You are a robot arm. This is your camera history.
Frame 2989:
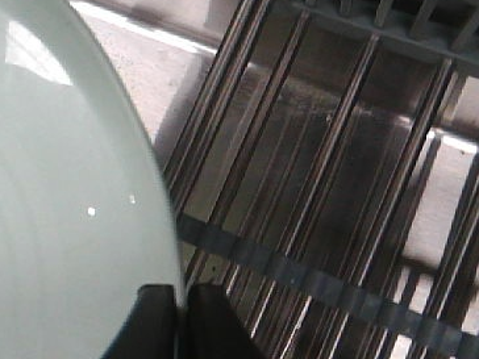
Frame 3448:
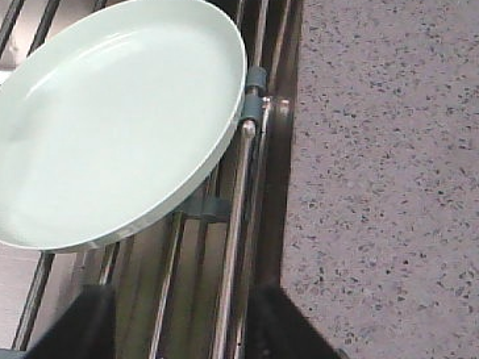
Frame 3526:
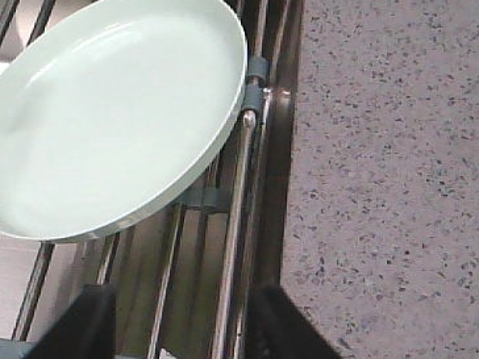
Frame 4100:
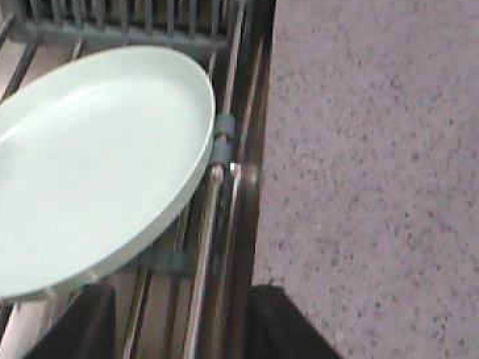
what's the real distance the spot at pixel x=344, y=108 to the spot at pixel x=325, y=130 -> 20 mm
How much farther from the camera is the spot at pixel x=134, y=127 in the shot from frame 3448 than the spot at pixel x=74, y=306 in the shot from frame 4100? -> 263 mm
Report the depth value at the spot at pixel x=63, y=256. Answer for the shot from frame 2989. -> 142 mm
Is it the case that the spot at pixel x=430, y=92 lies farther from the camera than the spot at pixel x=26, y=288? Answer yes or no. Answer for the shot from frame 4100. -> yes
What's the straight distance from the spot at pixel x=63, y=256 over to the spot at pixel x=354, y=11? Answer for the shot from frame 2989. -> 193 mm
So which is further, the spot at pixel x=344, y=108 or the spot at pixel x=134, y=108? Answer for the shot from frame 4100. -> the spot at pixel x=134, y=108
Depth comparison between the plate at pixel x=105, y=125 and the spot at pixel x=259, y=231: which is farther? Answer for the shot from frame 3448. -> the plate at pixel x=105, y=125
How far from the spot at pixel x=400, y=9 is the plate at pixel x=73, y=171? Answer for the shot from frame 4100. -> 215 mm
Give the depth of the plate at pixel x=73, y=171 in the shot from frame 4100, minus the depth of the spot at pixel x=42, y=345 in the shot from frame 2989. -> 227 mm
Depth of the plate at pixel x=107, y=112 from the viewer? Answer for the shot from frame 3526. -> 376 mm
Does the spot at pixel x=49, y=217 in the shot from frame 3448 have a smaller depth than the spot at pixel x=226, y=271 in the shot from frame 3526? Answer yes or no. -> no
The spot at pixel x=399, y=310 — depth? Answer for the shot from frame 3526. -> 252 mm
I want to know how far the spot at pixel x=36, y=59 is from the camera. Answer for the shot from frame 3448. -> 412 mm
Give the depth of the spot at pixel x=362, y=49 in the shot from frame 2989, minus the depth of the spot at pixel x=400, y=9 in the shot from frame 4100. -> -92 mm
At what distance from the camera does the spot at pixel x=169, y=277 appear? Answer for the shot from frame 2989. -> 135 mm
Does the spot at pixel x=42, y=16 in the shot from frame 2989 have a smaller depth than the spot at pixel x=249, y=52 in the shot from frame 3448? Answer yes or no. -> yes
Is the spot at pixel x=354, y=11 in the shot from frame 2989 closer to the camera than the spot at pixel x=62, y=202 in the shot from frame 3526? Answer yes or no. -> yes
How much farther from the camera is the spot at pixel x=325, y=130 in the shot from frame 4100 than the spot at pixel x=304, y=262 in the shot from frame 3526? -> 59 mm
